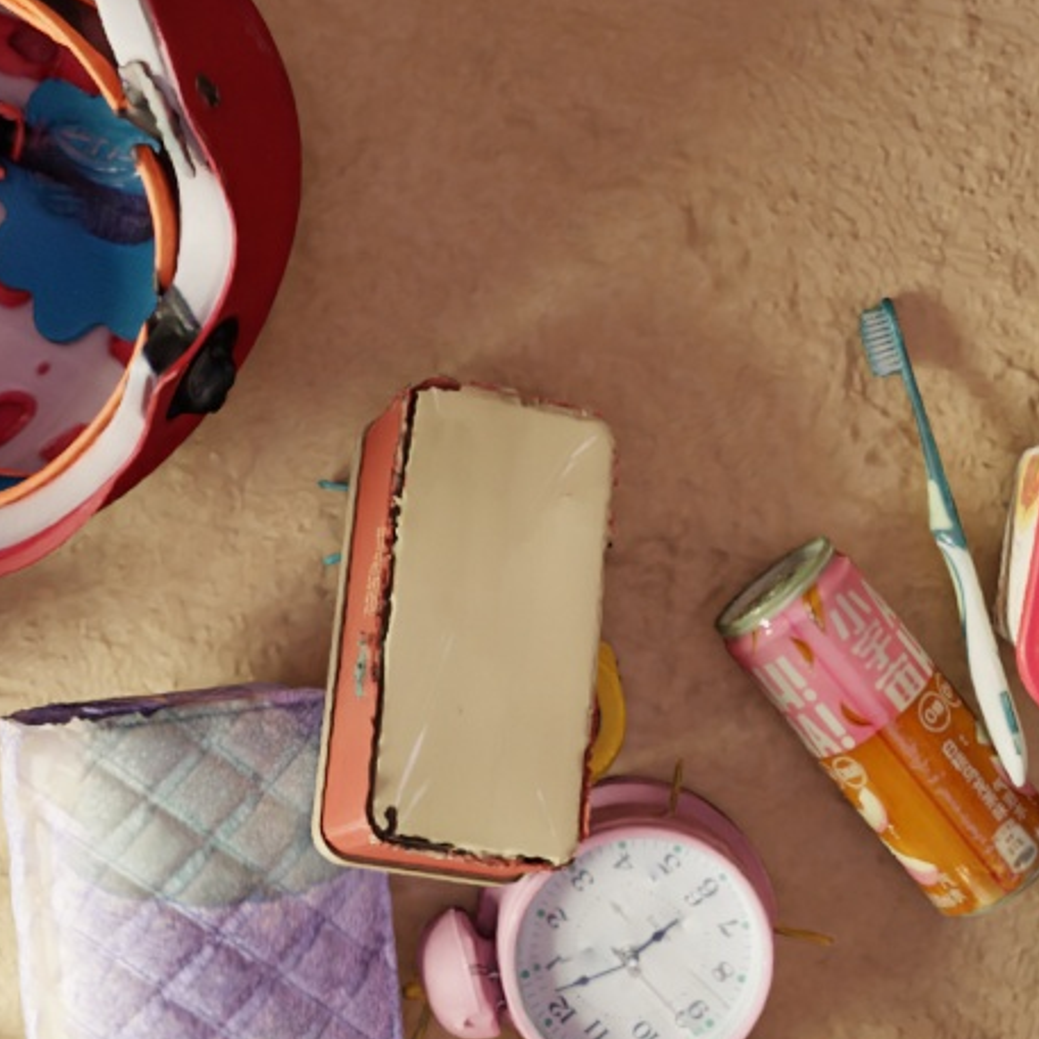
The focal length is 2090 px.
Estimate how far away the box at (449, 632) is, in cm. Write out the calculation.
Opposite edges: (507, 394), (456, 883)
Actual span ~ 17.3 cm
Span in the image = sqrt((507 - 456)**2 + (883 - 394)**2) = 492 px
Distance from the camera = focal length * actual span / span in the image = 2090 * 17.3 / 492 = 73.5 cm
